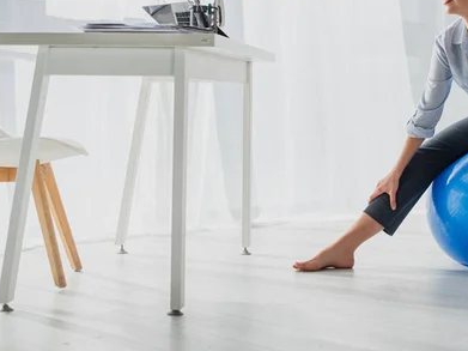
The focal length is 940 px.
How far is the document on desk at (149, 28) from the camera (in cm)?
232.2
